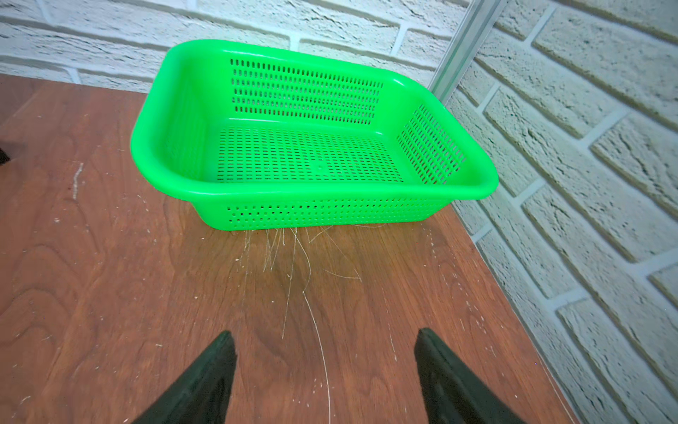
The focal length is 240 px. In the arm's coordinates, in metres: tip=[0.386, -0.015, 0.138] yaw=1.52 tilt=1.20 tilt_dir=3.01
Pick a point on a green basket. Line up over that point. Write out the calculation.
Green basket: pixel (311, 195)
Spot straight below the gripper: (299, 390)
Gap right in the picture ≈ -0.011 m, ignoring height (the point only appears right of the landing spot because of the viewpoint)
Gap up in the picture ≈ 0.120 m
Picture right, in the arm's axes = (cos(yaw), sin(yaw)) = (cos(1.52), sin(1.52)) = (0.051, 0.999)
Picture up, in the arm's axes = (-sin(yaw), cos(yaw)) = (-0.999, 0.051)
Move = gap right * picture right + gap up * picture up = -0.011 * (0.051, 0.999) + 0.120 * (-0.999, 0.051) = (-0.120, -0.005) m
Goal = tip + move = (0.386, -0.015) + (-0.120, -0.005) = (0.266, -0.020) m
Length of the move = sqrt((-0.120)^2 + (-0.005)^2) = 0.120 m
Already lined up (within 0.02 m)? 0.120 >= 0.02, so no
